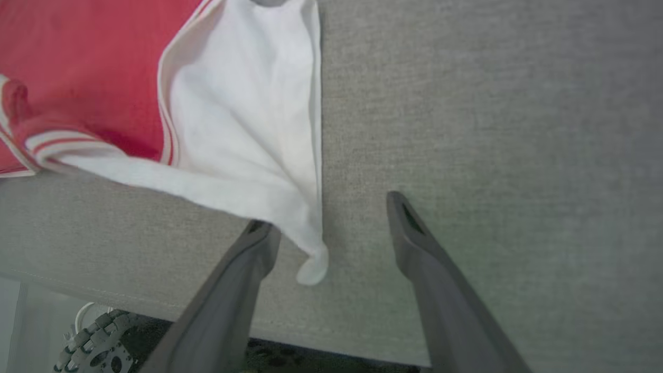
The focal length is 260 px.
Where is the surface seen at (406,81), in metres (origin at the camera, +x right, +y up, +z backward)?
(0.032, 0.045, -0.108)

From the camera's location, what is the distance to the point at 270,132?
121 mm

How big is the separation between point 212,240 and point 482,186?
0.420 feet

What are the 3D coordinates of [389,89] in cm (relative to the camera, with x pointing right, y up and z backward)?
(2.5, 4.2, -11.0)

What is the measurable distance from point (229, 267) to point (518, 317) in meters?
0.104

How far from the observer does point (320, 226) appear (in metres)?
0.118

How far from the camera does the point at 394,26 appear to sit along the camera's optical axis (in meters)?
0.112

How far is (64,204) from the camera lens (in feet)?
0.568

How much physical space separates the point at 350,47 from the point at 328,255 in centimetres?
9.5

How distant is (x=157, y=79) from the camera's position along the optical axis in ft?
0.470

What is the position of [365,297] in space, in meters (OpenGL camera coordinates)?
(0.014, -0.047, -0.111)

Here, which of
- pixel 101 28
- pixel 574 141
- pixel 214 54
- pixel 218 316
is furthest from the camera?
pixel 101 28

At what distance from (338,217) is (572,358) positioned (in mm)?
101

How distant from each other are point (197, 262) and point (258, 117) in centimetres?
8.4

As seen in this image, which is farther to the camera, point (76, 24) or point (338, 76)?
point (76, 24)

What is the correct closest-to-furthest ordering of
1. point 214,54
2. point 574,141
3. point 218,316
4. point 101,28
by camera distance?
point 218,316
point 574,141
point 214,54
point 101,28

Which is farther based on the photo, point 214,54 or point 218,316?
point 214,54

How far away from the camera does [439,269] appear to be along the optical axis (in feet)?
0.235

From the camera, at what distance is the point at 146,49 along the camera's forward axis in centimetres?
14.6

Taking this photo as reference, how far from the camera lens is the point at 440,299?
66 millimetres

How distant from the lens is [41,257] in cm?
18.3

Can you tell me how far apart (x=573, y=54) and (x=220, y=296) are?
0.476 feet
